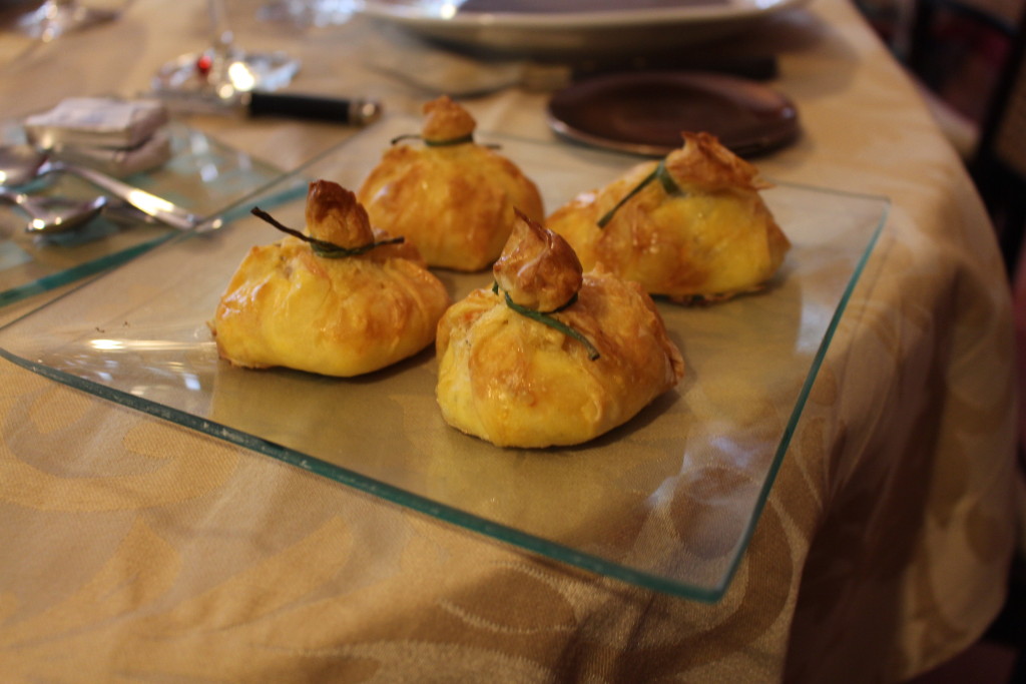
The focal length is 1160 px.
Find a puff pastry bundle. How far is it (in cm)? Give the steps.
Position in the image: (550, 350)
Edges: (439, 362), (667, 335)
Apparent size = sqrt((667 - 439)^2 + (362 - 335)^2) = 230 px
Physical size ≈ 7.3 cm
Depth = focal length * physical size / apparent size = 1160 * 7.3 / 230 = 36.8 cm
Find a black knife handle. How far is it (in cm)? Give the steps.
Position in the image: (313, 108)
Edges: (246, 102), (380, 112)
Apparent size = sqrt((380 - 246)^2 + (112 - 102)^2) = 134 px
Physical size ≈ 7.2 cm
Depth = focal length * physical size / apparent size = 1160 * 7.2 / 134 = 62.3 cm
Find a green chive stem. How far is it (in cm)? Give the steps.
Position in the image: (324, 244)
Edges: (250, 212), (402, 241)
Apparent size = sqrt((402 - 250)^2 + (241 - 212)^2) = 155 px
Physical size ≈ 5.5 cm
Depth = focal length * physical size / apparent size = 1160 * 5.5 / 155 = 41.2 cm
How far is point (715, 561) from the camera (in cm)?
31.7
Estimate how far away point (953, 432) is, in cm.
50.2
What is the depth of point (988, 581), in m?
0.52
